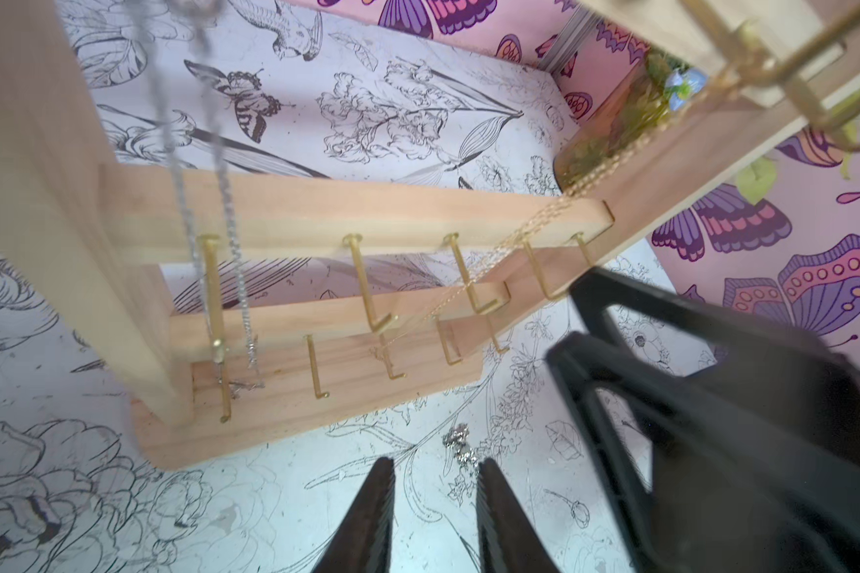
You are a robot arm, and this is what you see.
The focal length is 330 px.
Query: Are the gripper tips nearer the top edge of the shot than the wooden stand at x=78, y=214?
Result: no
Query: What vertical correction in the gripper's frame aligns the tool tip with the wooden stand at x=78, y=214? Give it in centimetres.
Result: up by 6.8
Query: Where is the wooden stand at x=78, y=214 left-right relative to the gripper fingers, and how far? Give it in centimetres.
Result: left by 8.6
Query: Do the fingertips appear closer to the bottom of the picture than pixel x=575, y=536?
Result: no
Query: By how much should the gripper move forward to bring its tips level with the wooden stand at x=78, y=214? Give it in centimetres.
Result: 1.6
